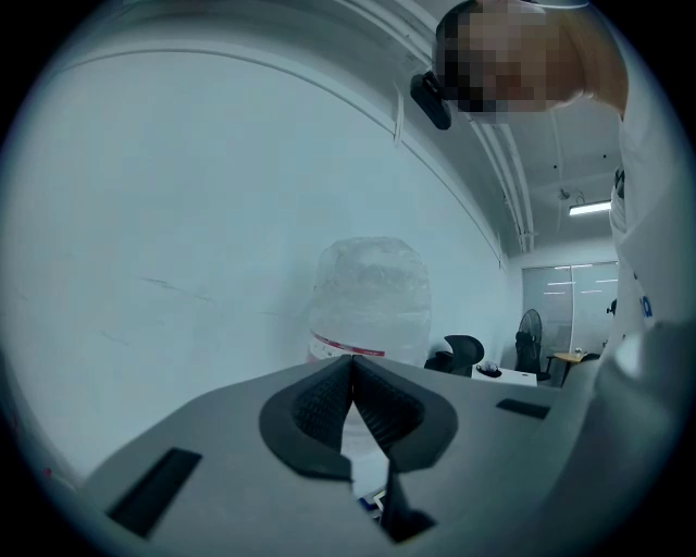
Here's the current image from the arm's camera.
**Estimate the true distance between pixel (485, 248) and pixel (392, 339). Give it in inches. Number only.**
73.2

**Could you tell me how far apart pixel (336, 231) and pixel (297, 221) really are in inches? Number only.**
4.7

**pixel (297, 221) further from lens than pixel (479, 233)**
No

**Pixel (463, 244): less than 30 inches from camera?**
No

